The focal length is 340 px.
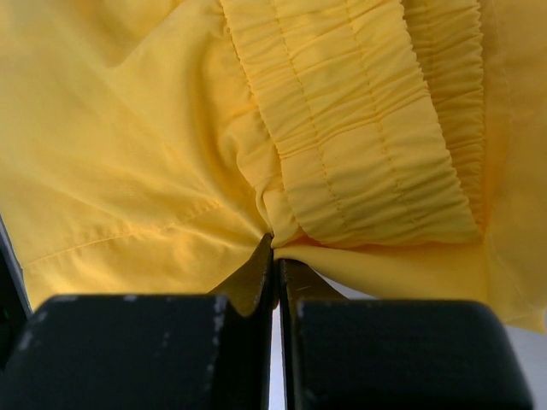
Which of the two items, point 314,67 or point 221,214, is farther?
point 221,214

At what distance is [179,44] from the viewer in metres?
0.158

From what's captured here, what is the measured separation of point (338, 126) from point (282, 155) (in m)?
0.028

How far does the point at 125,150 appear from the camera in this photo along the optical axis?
7.50 inches

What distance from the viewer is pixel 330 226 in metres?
0.145

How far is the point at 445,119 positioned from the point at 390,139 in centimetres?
3.2

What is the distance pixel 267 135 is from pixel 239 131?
0.015 metres

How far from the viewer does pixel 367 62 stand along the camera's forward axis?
0.434 feet

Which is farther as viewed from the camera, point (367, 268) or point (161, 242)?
point (161, 242)

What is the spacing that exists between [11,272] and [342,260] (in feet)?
0.870

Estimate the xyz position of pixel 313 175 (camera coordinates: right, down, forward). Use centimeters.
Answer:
(1.5, -1.4, 14.4)

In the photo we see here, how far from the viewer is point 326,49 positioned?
133 millimetres

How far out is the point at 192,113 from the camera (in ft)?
0.546

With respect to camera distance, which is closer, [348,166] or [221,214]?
[348,166]

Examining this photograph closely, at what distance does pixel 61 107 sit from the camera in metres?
0.195

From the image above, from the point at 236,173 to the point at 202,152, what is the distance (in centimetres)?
2.0

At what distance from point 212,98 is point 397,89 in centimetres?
8.8

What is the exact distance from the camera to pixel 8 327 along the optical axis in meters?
0.248

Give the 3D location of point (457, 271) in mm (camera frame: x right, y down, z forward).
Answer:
(77, 27, 142)

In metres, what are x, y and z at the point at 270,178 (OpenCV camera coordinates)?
(-0.003, -0.013, 0.158)

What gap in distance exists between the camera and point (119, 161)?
0.630 feet
